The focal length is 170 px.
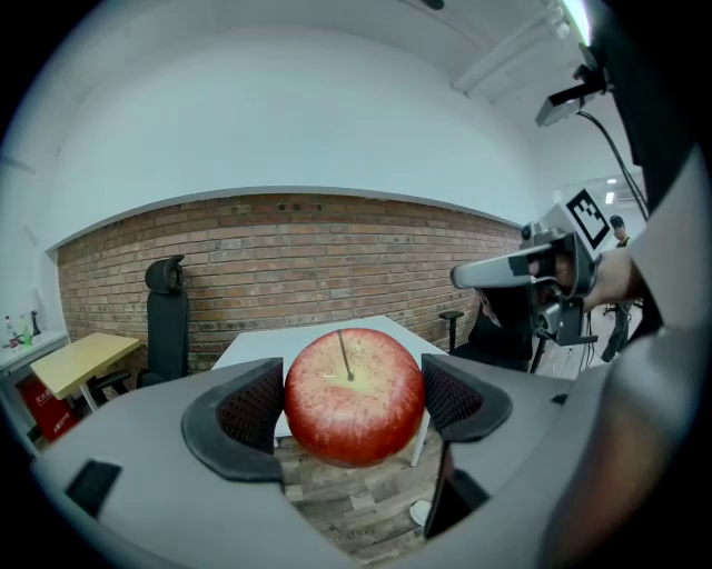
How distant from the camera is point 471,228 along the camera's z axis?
1.165 meters

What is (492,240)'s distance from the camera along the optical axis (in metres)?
1.283

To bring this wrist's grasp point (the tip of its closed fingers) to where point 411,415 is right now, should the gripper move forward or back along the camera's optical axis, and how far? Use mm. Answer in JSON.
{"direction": "back", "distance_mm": 50}

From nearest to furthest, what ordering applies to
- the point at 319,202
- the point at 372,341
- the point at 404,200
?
the point at 372,341
the point at 319,202
the point at 404,200

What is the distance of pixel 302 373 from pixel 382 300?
0.906 meters

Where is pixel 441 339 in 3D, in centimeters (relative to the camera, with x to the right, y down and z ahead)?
(65.5, 43.4, 115.5)

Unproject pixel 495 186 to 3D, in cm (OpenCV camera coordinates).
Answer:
(120.9, -83.1, 106.8)

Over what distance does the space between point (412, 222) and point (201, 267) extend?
3.898ft

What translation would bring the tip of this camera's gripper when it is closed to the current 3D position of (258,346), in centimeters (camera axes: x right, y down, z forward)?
(-41.0, 21.4, 51.3)

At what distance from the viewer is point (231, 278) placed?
704 millimetres

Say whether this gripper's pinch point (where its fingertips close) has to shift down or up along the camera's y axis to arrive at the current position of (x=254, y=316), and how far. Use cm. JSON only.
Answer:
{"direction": "down", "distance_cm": 11.4}

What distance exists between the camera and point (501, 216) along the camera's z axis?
1119mm

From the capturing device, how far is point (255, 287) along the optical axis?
2.445ft

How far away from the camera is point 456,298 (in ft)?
3.810

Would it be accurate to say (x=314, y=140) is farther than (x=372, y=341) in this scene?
Yes

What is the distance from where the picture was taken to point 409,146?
0.785 meters

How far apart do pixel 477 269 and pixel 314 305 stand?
0.785 meters

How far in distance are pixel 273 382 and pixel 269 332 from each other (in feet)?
2.646

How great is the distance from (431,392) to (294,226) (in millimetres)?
853

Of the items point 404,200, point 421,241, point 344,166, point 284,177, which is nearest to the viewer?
point 284,177

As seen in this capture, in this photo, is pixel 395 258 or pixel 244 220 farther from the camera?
pixel 395 258

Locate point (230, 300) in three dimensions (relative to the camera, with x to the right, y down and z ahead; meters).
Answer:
(-0.604, 0.088, 0.709)

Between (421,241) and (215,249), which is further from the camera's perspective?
(421,241)

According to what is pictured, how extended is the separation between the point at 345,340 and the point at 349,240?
2.729 ft

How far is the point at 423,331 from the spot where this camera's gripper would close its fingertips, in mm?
1115

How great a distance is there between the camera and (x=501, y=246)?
134.4 centimetres

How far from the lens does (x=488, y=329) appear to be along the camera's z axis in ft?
3.322
